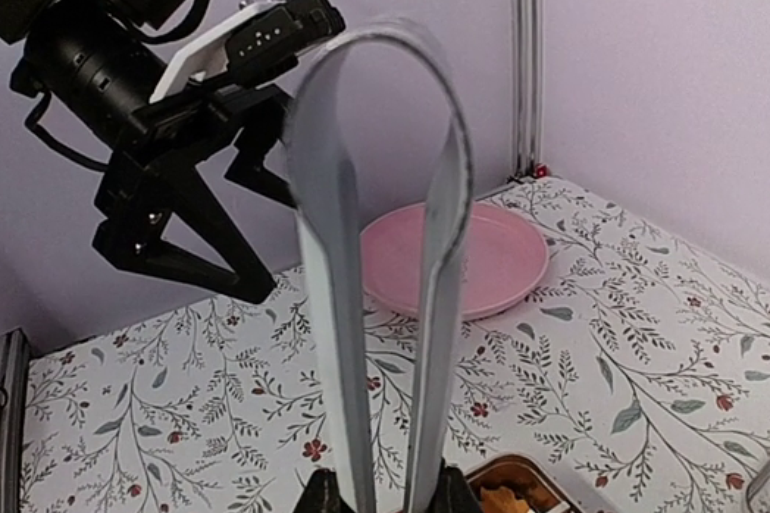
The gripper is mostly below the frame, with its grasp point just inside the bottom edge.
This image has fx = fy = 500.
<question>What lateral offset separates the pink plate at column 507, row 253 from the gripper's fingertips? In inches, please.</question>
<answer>5.3 in to the right.</answer>
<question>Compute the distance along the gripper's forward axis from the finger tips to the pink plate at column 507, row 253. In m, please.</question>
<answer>0.392 m.</answer>
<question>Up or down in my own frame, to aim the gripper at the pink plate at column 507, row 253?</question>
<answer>Down.</answer>
